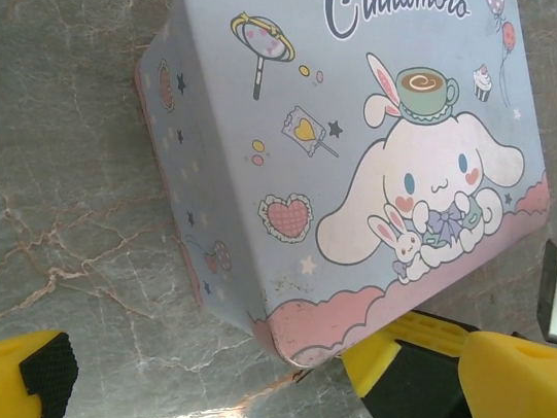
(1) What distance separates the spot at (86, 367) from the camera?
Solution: 16.2 cm
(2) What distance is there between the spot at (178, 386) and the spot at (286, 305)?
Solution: 9.1 cm
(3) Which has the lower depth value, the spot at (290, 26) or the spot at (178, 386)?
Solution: the spot at (290, 26)
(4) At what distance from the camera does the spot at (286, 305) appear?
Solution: 12.5 cm
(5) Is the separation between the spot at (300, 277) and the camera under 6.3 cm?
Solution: no
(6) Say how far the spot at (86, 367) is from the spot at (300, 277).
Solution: 10.1 cm
